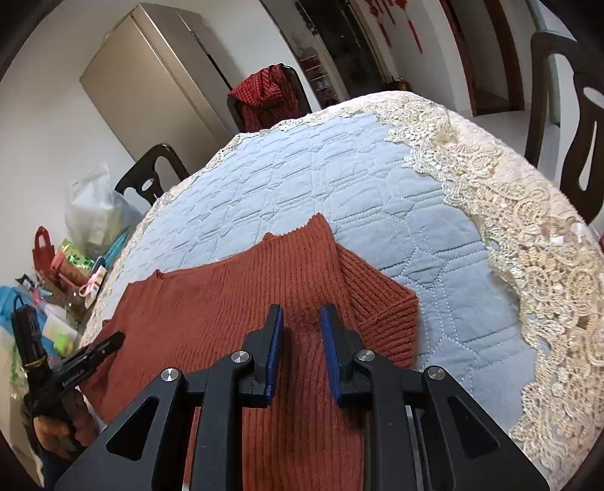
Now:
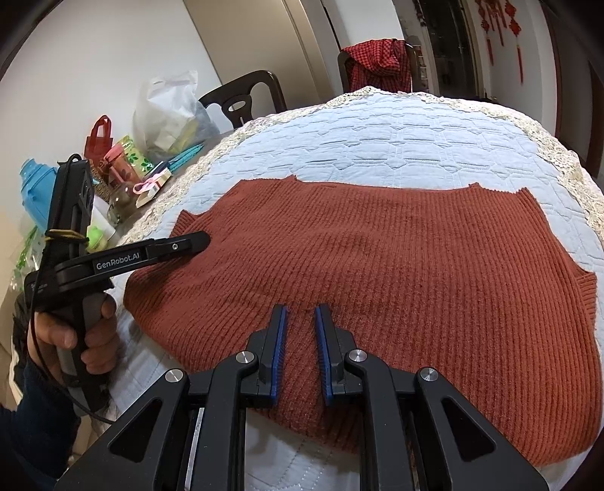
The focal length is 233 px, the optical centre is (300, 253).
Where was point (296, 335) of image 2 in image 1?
hidden
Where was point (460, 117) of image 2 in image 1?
[310, 135]
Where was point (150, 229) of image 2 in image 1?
[94, 330]
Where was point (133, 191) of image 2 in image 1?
[79, 295]
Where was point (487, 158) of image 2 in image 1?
[311, 181]
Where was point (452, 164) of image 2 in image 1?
[271, 209]
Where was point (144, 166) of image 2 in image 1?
[87, 264]
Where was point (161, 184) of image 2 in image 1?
[99, 283]
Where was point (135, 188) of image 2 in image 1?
[80, 291]
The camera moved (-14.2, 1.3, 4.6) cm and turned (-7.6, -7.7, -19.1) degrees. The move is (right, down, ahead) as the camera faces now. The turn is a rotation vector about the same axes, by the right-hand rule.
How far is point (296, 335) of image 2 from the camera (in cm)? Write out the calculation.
In image 1: hidden, so can't triangulate
Depth ≈ 11.8 cm
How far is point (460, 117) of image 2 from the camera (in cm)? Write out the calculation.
In image 1: (310, 135)
Lens distortion: too large to triangulate
Depth ≈ 27.9 cm
